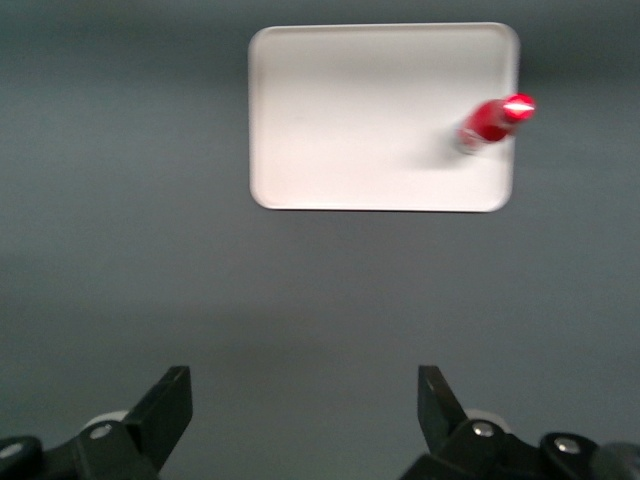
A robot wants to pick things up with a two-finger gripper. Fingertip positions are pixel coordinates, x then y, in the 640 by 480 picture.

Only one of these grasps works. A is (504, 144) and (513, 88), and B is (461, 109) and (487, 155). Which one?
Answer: A

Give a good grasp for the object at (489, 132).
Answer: [[486, 94], [512, 141]]

